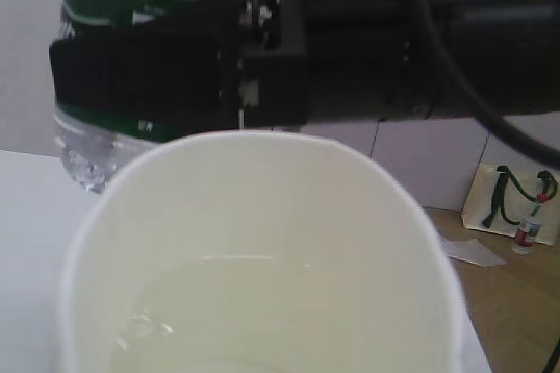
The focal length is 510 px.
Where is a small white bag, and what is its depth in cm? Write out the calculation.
Location: (513, 200)
Opposite edges: (507, 236), (521, 170)
Size in pixels = √((521 - 507)² + (236 - 170)²) = 67 px
True size ≈ 27.0 cm
Distance from the camera = focal length · true size / size in pixels = 510 · 27.0 / 67 = 205.5 cm
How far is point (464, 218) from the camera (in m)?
2.13
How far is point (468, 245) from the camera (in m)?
2.00
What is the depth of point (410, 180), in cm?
209.9
